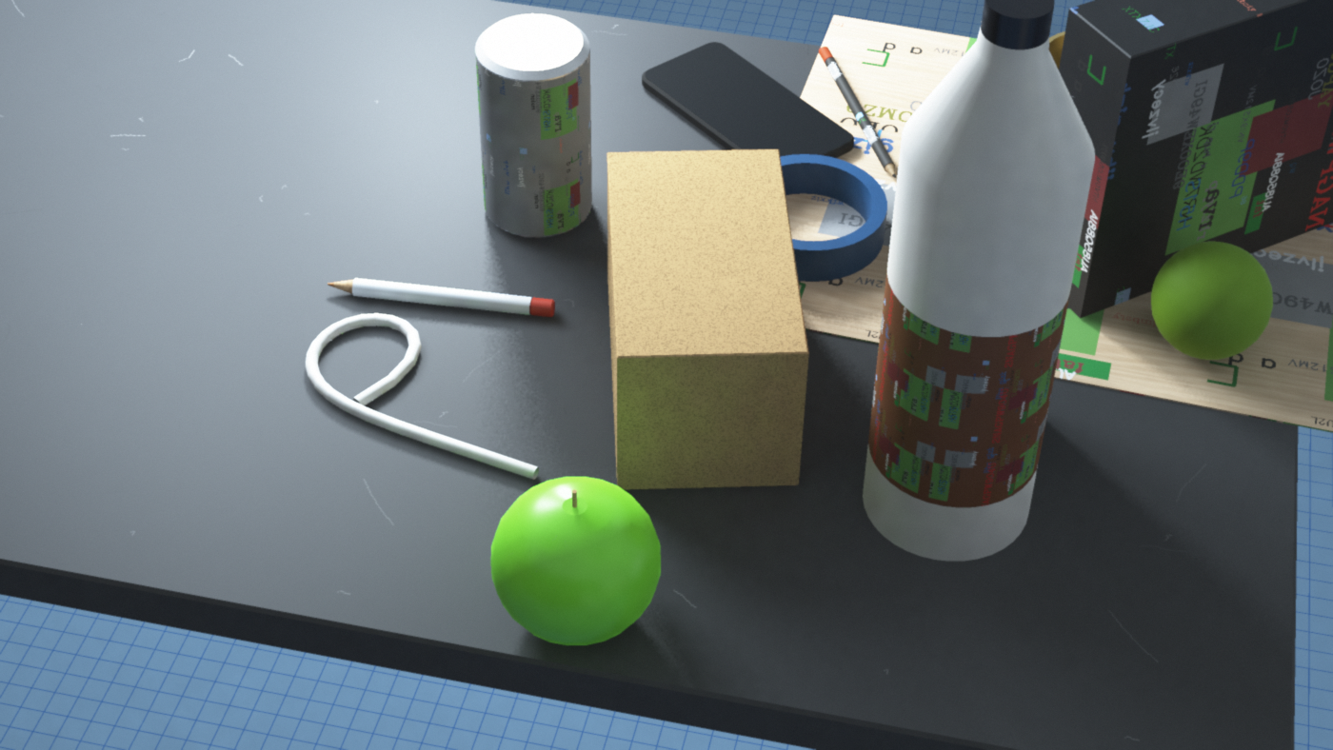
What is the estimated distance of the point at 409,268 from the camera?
1.26 m

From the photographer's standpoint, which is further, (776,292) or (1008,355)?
(776,292)

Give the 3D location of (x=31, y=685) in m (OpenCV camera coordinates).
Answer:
(-0.666, 0.326, 2.225)

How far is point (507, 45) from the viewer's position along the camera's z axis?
1218 mm

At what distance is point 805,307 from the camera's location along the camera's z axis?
4.057 ft

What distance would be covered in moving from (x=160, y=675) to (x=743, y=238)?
51.44 inches

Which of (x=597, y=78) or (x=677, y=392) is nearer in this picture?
(x=677, y=392)

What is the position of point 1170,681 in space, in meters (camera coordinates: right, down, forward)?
(0.247, 0.150, 1.037)

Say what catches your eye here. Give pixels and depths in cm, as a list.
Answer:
- bottle (977, 292): 97.1 cm
- box (704, 321): 108.1 cm

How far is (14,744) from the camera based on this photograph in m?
2.17

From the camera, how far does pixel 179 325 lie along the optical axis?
121.9cm

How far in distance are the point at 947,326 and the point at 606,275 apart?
0.32 m

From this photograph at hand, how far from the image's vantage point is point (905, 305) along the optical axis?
3.288 ft

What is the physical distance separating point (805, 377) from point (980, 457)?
0.323 ft

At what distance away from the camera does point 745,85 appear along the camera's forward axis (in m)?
1.39

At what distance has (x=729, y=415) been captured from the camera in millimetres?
1092

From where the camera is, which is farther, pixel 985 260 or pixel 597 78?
pixel 597 78

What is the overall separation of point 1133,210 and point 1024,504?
205 millimetres
